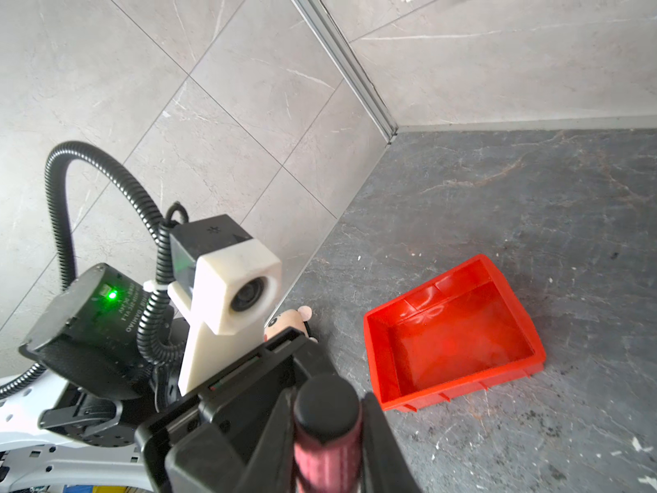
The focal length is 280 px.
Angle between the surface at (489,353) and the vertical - 90°
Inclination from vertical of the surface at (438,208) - 90°
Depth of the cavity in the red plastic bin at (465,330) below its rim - 2.4 in
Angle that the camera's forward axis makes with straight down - 56°
